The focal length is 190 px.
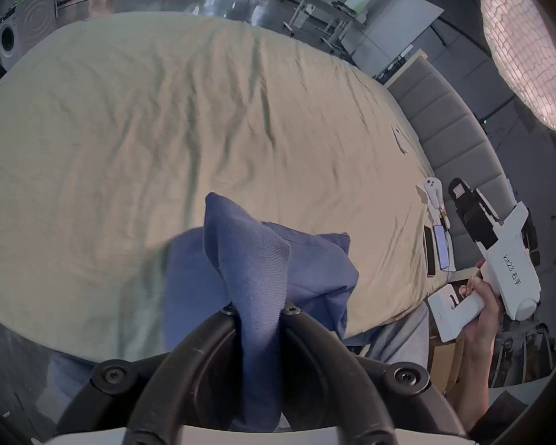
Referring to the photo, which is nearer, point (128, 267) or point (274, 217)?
point (128, 267)

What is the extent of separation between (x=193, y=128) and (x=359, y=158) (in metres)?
0.395

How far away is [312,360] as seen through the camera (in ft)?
0.190

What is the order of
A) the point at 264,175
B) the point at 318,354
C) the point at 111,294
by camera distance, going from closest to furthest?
the point at 318,354 → the point at 111,294 → the point at 264,175

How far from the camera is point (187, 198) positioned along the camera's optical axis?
0.245 meters

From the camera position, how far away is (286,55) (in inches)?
20.44

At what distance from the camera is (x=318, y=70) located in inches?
22.40

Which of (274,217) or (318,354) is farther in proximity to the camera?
(274,217)

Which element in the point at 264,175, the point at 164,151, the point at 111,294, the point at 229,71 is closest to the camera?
the point at 111,294

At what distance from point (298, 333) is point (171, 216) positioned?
222mm

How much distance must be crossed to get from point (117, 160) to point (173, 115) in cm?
12.5

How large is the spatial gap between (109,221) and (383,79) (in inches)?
125.23

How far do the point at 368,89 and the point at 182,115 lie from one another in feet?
2.870

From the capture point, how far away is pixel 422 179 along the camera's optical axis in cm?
64.2

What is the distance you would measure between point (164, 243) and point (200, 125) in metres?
0.206

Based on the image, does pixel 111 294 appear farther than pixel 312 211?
No

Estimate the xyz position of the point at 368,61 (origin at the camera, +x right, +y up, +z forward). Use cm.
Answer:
(145.6, 240.0, 207.8)

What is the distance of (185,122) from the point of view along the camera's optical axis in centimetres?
27.5

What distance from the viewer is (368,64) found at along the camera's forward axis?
6.860 feet

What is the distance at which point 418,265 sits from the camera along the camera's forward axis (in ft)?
1.475

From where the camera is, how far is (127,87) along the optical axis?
0.788ft

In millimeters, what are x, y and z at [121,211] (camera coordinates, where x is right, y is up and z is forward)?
(-204, 12, 199)

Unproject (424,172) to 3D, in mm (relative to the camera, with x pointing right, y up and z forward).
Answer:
(647, 208, 680)
